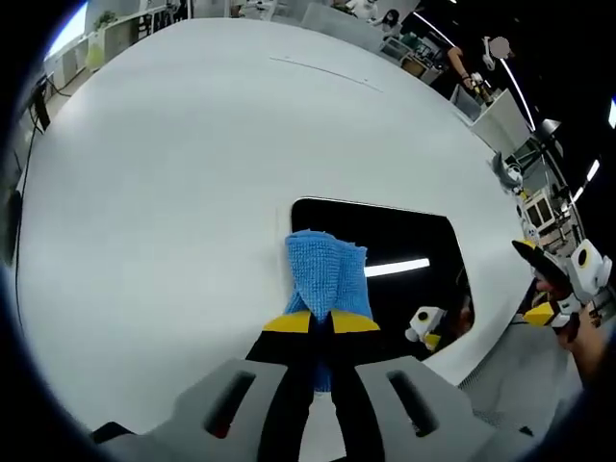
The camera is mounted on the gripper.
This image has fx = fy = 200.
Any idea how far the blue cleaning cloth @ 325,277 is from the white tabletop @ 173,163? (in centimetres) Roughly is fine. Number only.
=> 17
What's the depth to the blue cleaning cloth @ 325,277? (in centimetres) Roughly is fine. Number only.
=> 12
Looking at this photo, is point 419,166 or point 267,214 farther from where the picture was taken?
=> point 419,166
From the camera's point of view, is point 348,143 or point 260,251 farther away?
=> point 348,143
